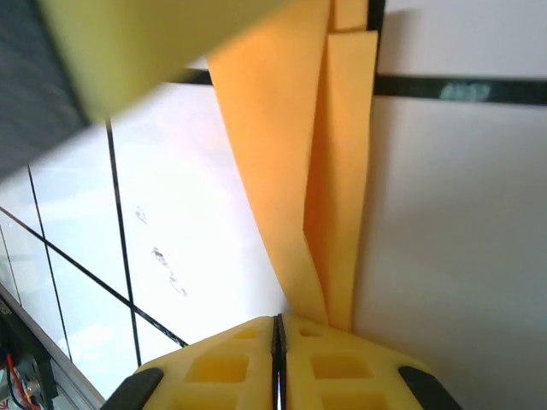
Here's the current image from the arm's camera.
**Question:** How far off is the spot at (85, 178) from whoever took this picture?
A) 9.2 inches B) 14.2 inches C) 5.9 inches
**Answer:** C

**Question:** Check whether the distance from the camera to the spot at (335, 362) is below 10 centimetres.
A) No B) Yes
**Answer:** B

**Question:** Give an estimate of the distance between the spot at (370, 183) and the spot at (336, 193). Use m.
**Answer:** 0.007 metres.

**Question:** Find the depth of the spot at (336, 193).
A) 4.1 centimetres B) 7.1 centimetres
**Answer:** B

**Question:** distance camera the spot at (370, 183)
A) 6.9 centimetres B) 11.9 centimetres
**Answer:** A

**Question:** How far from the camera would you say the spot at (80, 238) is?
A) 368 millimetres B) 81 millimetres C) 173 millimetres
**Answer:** C

